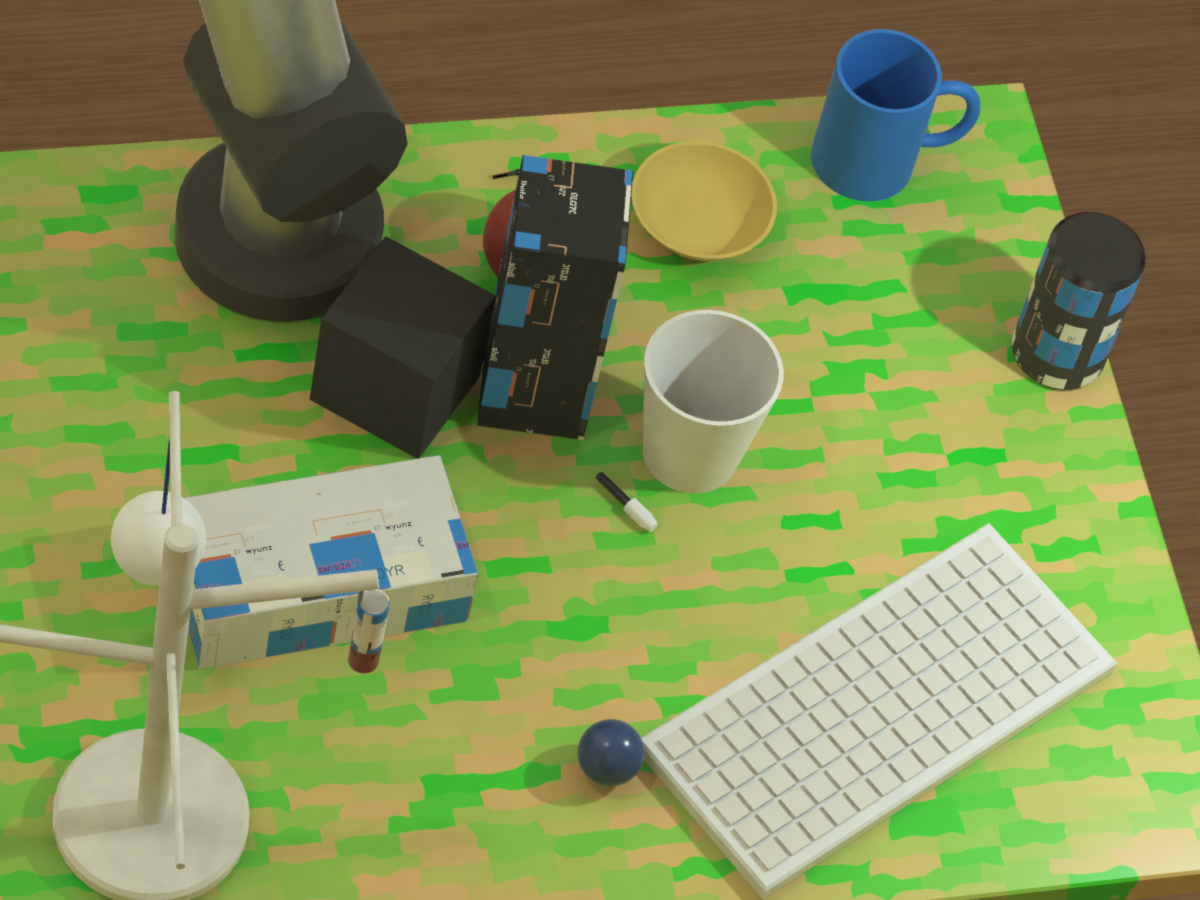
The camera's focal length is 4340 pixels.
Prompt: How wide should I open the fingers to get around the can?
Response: Around 6 centimetres

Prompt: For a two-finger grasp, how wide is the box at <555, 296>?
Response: Around 8 centimetres

